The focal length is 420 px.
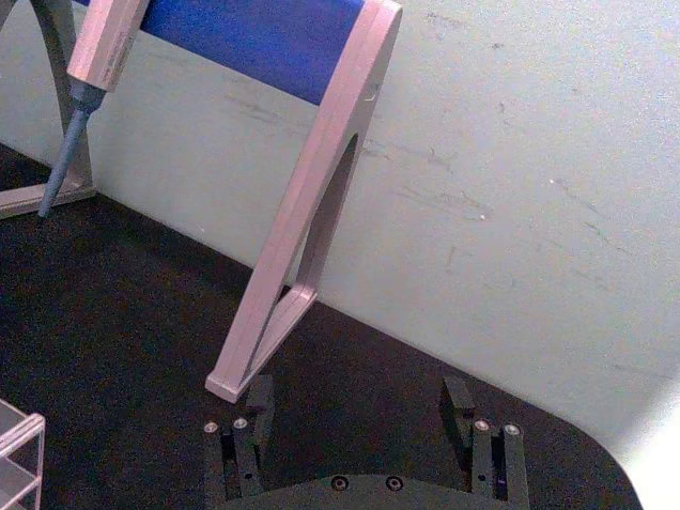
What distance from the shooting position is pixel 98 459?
23.3 cm

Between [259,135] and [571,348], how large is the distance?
366mm

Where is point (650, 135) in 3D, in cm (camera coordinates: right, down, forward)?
(24.3, -9.4, 32.7)

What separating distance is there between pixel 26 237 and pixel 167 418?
9.06 inches

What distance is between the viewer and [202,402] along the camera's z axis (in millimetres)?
289

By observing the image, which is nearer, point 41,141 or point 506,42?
point 506,42

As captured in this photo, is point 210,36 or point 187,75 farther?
point 187,75

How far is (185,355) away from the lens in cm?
32.0

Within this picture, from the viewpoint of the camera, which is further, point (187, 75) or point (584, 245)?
point (187, 75)

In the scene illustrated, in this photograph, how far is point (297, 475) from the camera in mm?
267

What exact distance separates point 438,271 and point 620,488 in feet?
0.798

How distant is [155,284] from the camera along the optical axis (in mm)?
378

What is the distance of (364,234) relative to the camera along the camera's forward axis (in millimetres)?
418

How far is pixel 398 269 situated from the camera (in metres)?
0.422

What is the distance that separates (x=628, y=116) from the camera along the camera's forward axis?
0.327 metres

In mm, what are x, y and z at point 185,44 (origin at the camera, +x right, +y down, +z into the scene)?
(-101, -138, 274)

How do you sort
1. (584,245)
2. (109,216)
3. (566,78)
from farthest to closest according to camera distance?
(109,216) > (584,245) > (566,78)

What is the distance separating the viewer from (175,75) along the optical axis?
0.418 metres

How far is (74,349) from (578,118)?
418mm

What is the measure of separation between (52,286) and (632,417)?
0.536 meters

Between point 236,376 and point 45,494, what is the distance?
0.118 metres

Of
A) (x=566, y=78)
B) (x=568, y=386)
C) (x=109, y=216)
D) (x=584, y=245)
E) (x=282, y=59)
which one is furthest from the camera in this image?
(x=109, y=216)

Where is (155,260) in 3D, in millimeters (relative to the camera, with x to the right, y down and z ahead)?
(-180, 5, 410)
